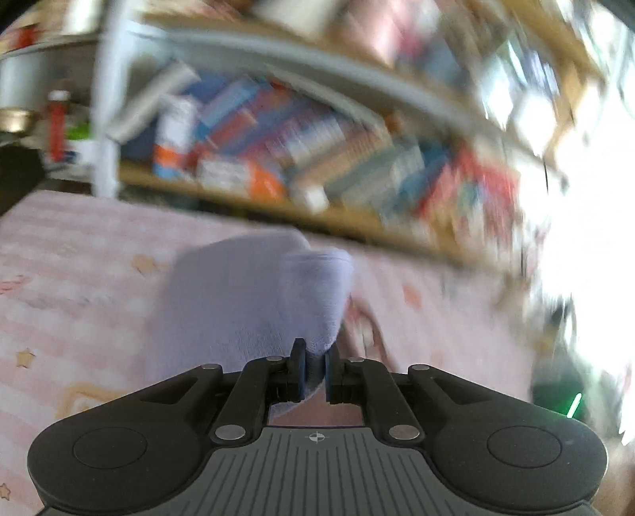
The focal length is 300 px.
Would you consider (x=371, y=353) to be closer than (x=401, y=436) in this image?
No

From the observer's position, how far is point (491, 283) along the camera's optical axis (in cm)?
62.5

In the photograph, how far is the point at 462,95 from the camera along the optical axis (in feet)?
1.275

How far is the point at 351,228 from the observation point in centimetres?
55.4

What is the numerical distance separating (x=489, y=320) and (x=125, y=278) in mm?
626

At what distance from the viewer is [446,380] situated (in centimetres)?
8.1

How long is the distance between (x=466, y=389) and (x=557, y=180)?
2.307 feet

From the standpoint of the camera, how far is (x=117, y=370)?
0.247 m

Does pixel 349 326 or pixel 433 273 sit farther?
pixel 433 273

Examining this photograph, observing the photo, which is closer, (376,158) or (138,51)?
(138,51)

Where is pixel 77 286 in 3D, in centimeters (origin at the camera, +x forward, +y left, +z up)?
(30.6, 33.0, -1.8)

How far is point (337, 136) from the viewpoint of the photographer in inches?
19.74

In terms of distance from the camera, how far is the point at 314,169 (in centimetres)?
54.0

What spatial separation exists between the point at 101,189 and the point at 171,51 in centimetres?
29.4

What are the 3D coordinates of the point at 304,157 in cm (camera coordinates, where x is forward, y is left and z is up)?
(52.1, 2.6, 21.6)

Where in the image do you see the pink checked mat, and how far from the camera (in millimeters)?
(79,254), 351 millimeters

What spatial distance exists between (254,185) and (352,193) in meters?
0.195

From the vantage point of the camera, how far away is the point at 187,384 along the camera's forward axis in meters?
0.080

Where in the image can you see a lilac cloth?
[246,301]
